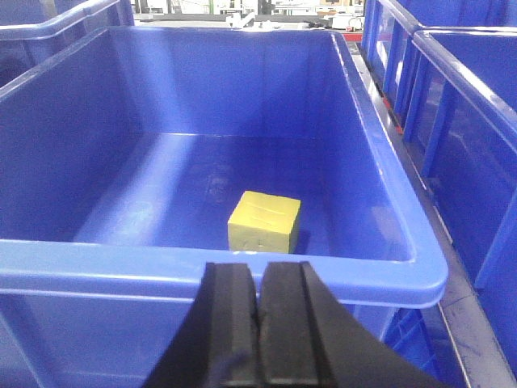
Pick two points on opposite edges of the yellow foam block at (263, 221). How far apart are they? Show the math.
True size ≈ 6.5 cm
Edge pixels: (229, 219), (297, 224)
Size in the image = √((297 − 229)² + (224 − 219)²) = 68 px
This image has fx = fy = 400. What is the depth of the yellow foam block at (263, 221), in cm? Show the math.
Distance = focal length × true size ÷ size in the image = 400 × 6.5 ÷ 68 = 38.2 cm
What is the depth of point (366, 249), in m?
0.296
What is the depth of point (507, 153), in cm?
33.7
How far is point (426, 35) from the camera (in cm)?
54.7
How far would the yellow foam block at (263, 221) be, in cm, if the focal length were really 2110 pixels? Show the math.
Distance = focal length × true size ÷ size in the image = 2110 × 6.5 ÷ 68 = 201.7 cm
